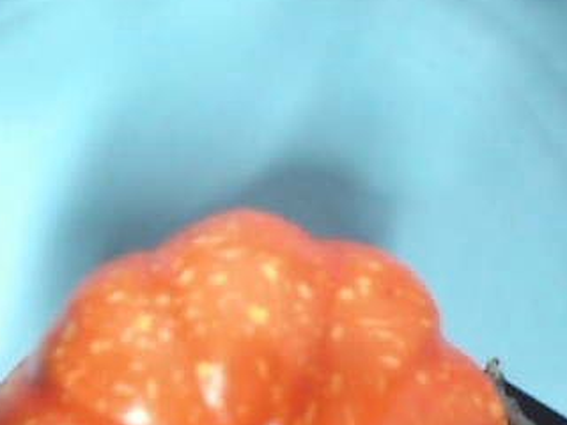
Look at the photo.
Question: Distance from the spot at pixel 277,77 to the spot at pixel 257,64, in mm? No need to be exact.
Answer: Between the spot at pixel 257,64 and the spot at pixel 277,77, the distance is 5 millimetres.

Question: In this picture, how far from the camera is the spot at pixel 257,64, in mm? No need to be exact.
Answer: Looking through the camera, the spot at pixel 257,64 is about 159 millimetres away.

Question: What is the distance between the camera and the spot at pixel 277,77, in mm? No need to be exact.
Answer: As far as I can tell, the spot at pixel 277,77 is 159 millimetres from the camera.

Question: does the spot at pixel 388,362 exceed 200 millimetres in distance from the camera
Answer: no

